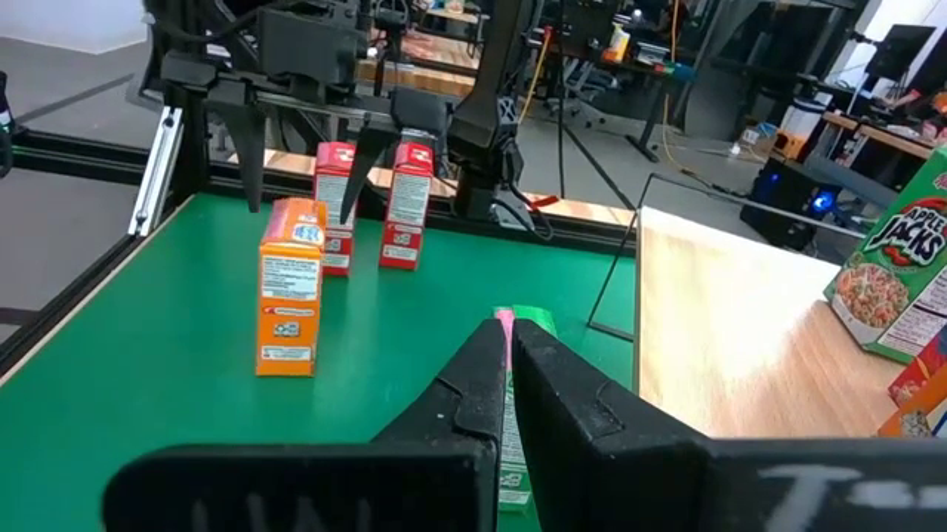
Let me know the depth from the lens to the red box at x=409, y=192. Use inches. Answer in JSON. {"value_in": 19.4}
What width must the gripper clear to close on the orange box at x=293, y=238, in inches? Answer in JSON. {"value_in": 1.6}
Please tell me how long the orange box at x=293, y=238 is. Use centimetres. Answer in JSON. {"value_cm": 13.8}
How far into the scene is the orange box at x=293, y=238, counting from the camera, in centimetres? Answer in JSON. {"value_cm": 32.5}
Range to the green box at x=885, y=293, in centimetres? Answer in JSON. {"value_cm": 30.6}
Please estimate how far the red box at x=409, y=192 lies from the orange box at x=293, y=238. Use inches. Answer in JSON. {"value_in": 7.3}
